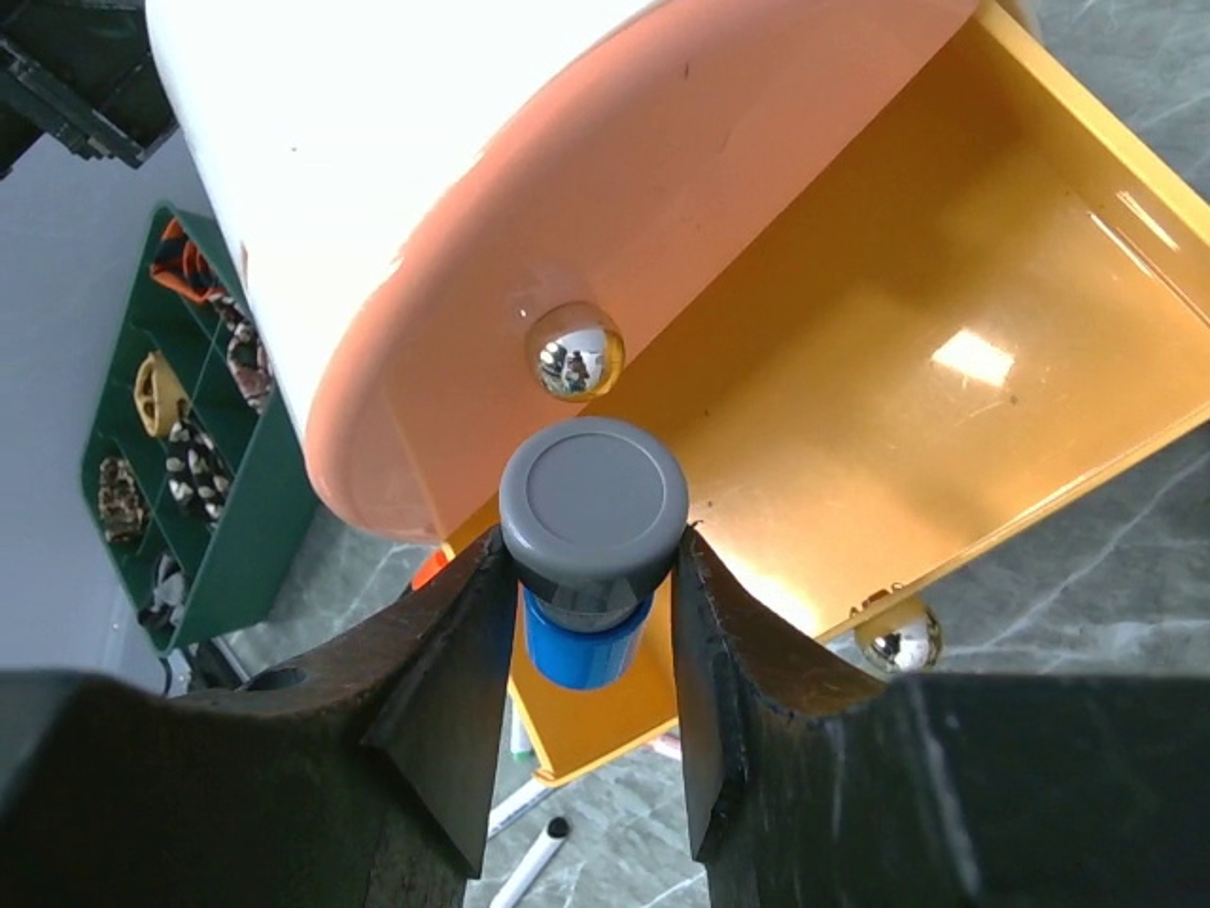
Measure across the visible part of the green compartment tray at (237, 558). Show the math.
True size ≈ 29.0 cm
Opposite edges: (129, 303), (248, 624)
Size in the image = √((248 − 129)² + (624 − 303)²) = 342 px
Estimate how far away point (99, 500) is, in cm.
67.3
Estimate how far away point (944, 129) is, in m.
0.229
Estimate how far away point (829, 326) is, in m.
0.252
